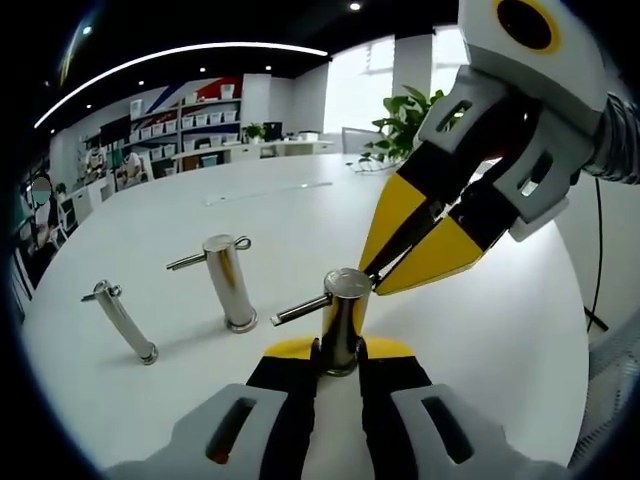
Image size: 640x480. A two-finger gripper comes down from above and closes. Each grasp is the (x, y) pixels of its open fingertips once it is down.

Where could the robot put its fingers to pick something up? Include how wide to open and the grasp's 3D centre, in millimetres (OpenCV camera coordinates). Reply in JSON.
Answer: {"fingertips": [[206, 326], [245, 255]], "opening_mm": 67, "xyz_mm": [-64, 25, 117]}

